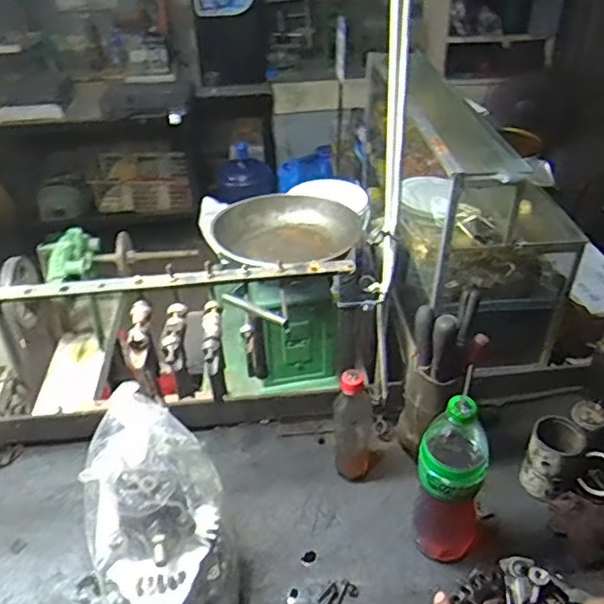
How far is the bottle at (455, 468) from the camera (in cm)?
72.3
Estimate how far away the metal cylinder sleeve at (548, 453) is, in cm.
84.7
